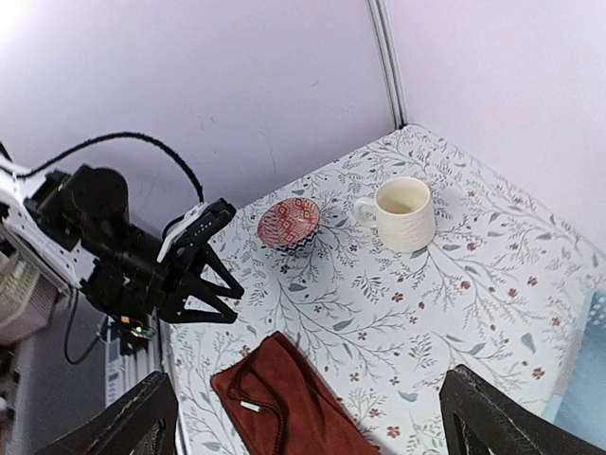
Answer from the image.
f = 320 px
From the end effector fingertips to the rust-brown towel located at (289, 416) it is 34 cm.
